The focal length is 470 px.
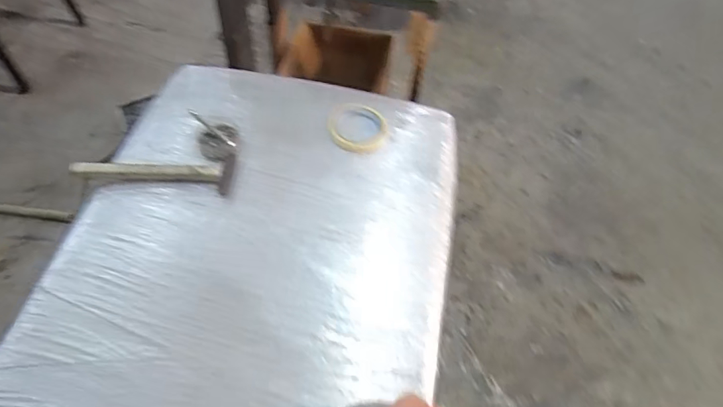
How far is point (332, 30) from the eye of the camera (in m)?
1.312

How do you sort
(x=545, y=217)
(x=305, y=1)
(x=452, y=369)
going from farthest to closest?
(x=305, y=1) → (x=545, y=217) → (x=452, y=369)

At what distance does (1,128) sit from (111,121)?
33.2cm

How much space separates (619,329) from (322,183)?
106.9 cm

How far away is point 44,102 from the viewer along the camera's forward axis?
1.654 meters

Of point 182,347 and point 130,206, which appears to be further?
point 130,206

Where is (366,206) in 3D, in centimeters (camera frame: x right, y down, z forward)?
(0.6, 0.3, 68.0)

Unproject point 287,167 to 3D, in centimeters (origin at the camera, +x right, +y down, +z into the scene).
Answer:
(-11.2, -5.5, 69.9)

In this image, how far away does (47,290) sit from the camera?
0.596 metres

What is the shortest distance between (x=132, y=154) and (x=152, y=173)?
0.239ft

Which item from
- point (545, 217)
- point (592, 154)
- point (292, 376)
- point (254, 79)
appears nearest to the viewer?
point (292, 376)

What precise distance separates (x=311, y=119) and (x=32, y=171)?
1228 mm

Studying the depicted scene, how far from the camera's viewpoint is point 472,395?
123.5 centimetres

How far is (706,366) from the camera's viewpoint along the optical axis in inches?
50.62

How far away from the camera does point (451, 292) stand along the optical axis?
1.372 m

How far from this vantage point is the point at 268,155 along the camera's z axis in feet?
2.324

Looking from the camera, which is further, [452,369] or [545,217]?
[545,217]

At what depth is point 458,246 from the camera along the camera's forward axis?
57.12 inches

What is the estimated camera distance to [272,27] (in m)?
1.181

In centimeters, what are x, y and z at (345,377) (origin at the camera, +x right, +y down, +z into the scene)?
(-1.9, 20.4, 56.6)

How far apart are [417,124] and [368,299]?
32.8 cm

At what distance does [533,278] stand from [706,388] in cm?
48.5

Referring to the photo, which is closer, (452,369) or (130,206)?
(130,206)
